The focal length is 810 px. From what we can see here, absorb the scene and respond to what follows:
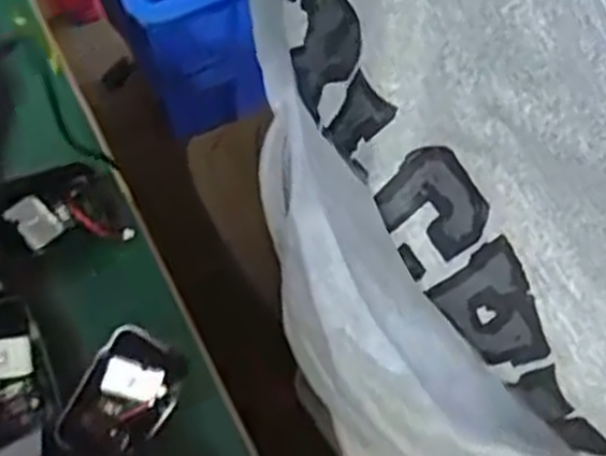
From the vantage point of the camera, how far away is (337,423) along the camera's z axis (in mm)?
562

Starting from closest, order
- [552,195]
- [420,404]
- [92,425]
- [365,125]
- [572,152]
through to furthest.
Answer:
[572,152], [552,195], [365,125], [92,425], [420,404]

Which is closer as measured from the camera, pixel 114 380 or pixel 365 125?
pixel 365 125

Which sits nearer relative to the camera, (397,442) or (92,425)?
(92,425)

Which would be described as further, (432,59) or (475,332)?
(475,332)

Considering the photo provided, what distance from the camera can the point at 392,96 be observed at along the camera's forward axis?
0.945 ft

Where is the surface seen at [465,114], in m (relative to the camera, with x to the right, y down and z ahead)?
(0.057, -0.040, 0.283)

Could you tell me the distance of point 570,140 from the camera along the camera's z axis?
24.3cm

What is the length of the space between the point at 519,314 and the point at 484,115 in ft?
0.246

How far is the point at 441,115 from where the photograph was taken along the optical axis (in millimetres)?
292

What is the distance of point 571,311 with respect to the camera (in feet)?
0.929

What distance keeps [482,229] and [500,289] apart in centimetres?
2.3

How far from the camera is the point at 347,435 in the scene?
55.6 cm

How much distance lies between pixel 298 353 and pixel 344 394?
0.050 meters

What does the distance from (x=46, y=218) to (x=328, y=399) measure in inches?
8.80

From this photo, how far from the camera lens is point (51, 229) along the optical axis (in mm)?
450

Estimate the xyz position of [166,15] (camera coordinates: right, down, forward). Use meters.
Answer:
(-0.110, -0.171, 0.645)

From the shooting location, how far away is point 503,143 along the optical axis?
276mm

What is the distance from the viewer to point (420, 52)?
283 mm

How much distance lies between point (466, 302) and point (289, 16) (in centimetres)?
13.5

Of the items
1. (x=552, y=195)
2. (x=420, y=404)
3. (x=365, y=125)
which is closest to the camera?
(x=552, y=195)

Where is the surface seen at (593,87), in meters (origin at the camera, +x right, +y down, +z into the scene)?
(0.080, -0.039, 0.224)

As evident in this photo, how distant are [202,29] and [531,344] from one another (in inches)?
18.87
